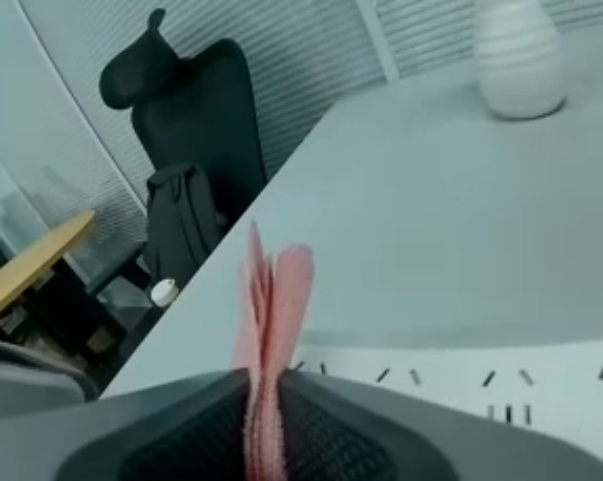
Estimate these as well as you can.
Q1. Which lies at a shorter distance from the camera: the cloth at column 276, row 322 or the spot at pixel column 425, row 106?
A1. The cloth at column 276, row 322

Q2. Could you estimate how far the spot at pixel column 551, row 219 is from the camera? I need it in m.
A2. 0.185 metres

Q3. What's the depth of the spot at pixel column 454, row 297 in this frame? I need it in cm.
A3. 17.7 centimetres

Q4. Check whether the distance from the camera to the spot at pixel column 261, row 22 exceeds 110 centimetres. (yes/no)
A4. No

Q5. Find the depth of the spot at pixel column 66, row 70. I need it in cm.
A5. 95.2 centimetres

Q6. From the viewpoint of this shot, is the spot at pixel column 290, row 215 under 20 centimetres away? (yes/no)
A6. No

